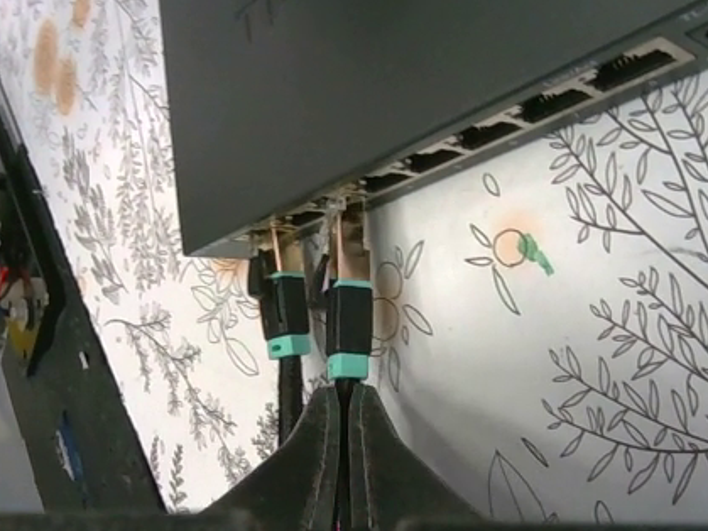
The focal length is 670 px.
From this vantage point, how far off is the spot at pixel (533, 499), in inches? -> Depth: 5.3 inches.
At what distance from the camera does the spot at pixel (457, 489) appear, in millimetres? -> It's about 149 millimetres away.
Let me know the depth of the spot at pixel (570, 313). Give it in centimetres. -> Somewhere near 13.0 centimetres.
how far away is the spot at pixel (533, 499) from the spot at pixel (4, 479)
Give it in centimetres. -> I get 41.3 centimetres.
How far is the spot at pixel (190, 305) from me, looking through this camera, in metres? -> The depth is 0.242 metres.
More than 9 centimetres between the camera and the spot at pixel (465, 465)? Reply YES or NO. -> YES
